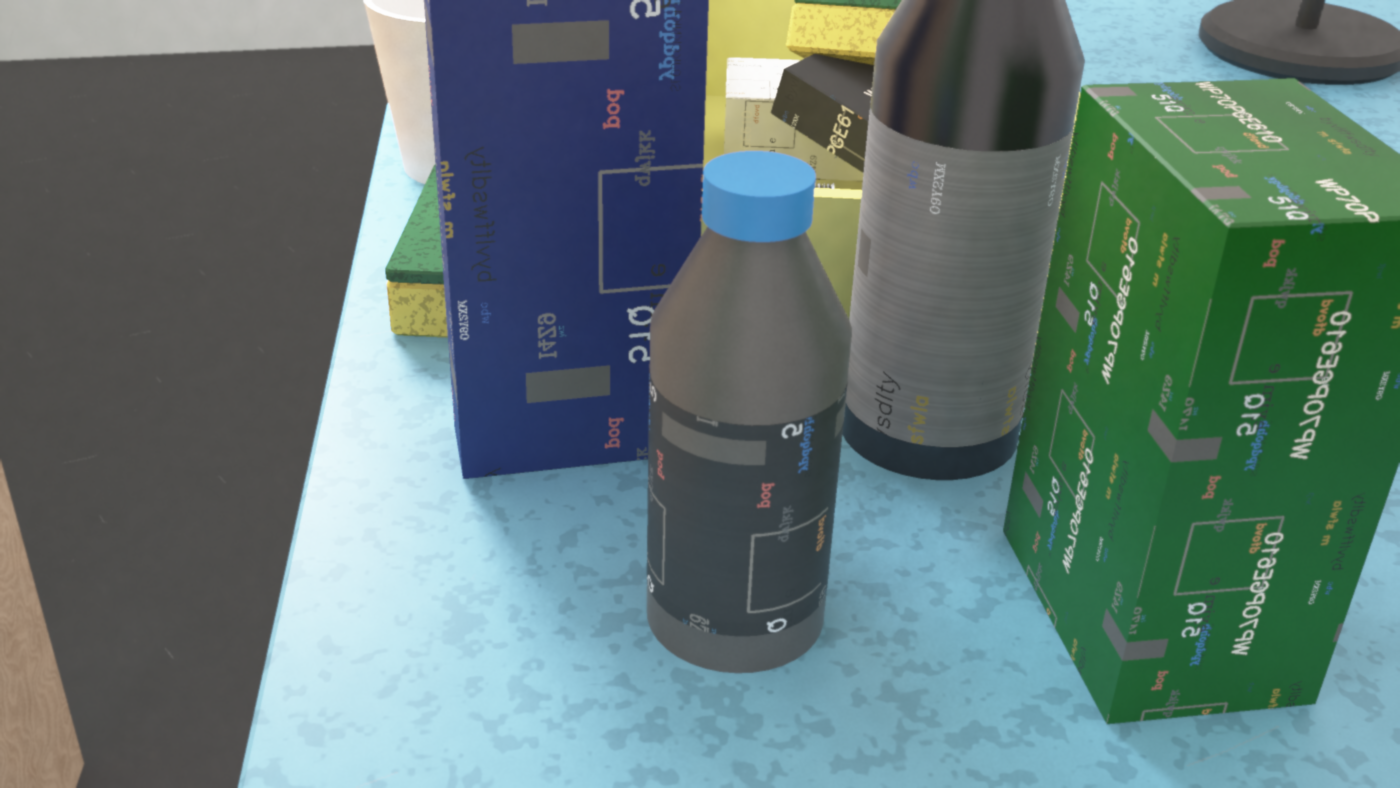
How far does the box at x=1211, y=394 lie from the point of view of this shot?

~14.7 inches.

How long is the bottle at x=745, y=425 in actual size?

~6.2 inches.

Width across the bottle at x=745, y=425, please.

~2.2 inches.

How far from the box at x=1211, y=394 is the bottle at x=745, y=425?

~4.8 inches.

